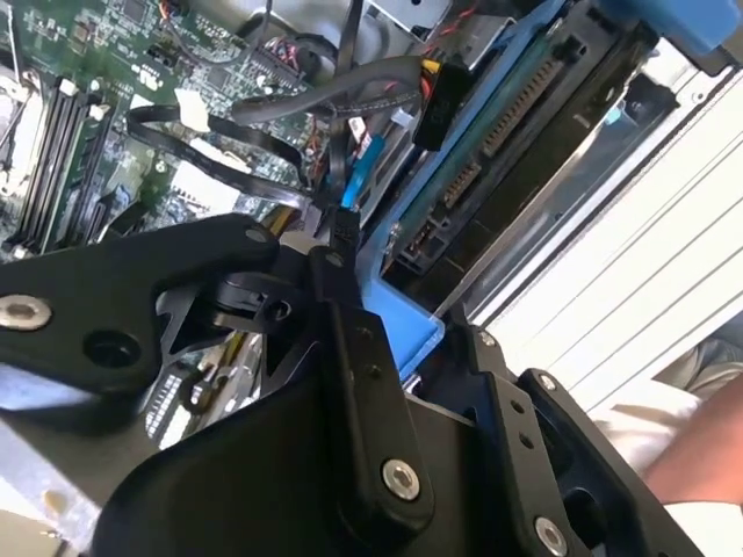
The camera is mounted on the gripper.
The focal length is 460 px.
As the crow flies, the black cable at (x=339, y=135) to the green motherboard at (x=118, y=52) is 184 mm.
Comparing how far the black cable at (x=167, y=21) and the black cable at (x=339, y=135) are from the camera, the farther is the black cable at (x=167, y=21).
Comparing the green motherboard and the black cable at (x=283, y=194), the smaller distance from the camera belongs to the black cable.
